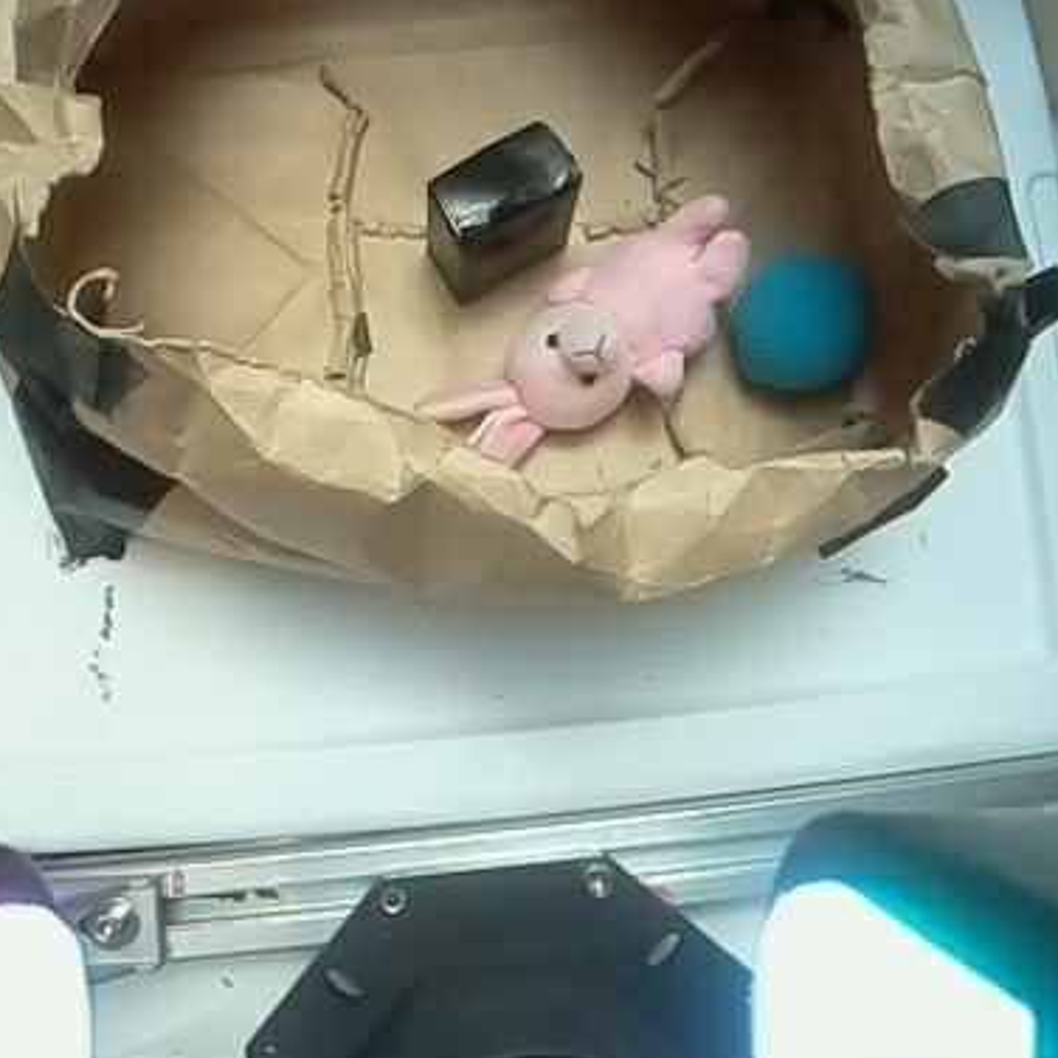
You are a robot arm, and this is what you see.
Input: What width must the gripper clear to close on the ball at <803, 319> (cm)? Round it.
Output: around 4 centimeters
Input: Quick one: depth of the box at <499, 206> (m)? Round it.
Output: around 0.26 meters
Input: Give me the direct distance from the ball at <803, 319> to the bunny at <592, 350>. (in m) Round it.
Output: around 0.06 meters
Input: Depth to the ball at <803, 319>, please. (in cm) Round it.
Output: around 27 centimeters
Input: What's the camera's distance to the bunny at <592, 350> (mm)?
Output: around 264 millimeters
